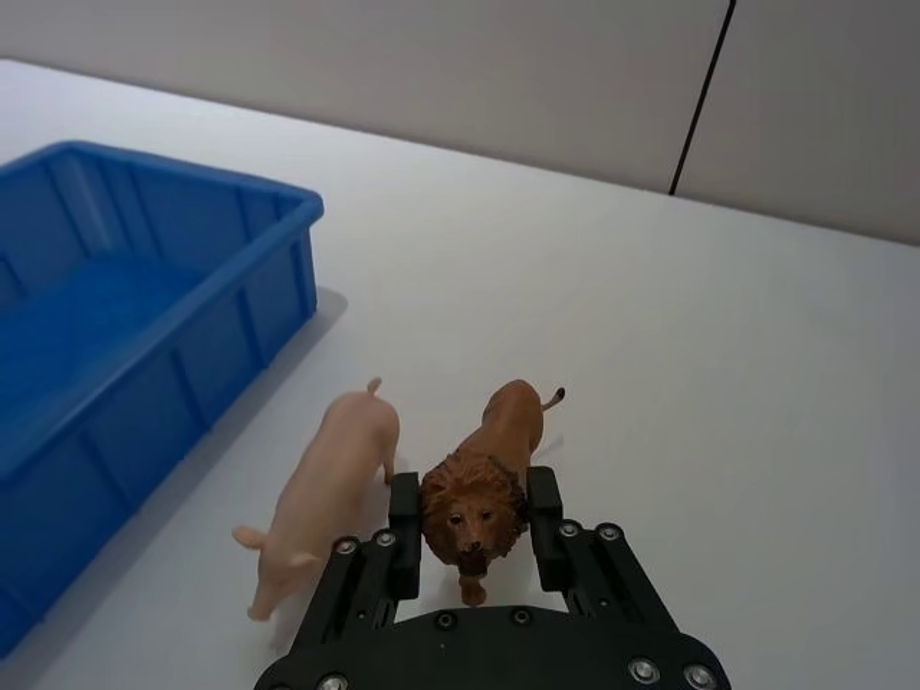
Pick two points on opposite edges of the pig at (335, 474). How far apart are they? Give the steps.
True span: about 7.8 cm
Endpoints: (259, 573), (390, 404)
Apparent span = sqrt((390 - 259)^2 + (573 - 404)^2) = 214 px
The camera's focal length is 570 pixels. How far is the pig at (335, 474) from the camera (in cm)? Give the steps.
Depth = focal length * true span / apparent span = 570 * 7.8 / 214 = 20.8 cm
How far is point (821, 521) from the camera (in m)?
0.249
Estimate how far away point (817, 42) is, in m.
0.381
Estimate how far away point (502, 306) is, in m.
0.355
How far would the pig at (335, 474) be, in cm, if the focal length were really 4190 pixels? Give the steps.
Depth = focal length * true span / apparent span = 4190 * 7.8 / 214 = 152.7 cm
